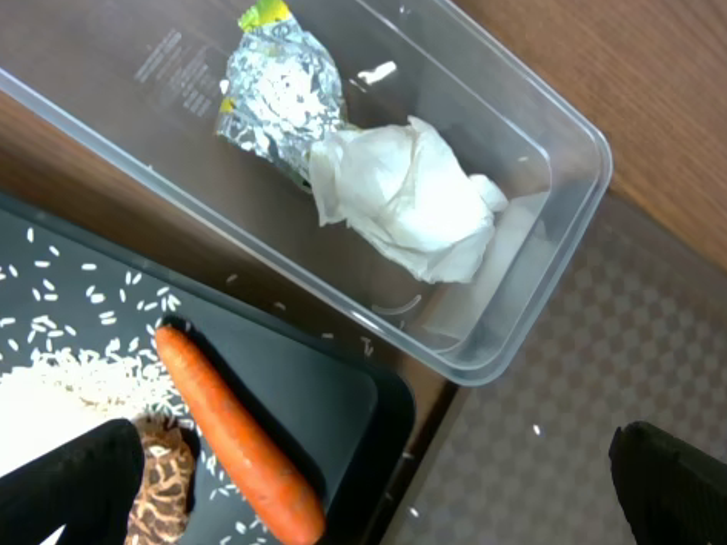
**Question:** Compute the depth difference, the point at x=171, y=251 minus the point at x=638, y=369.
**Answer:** -63 millimetres

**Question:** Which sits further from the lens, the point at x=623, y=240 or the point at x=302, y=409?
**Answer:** The point at x=623, y=240

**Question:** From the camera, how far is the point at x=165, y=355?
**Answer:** 262 millimetres

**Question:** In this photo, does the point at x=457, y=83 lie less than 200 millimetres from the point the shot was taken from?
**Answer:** No

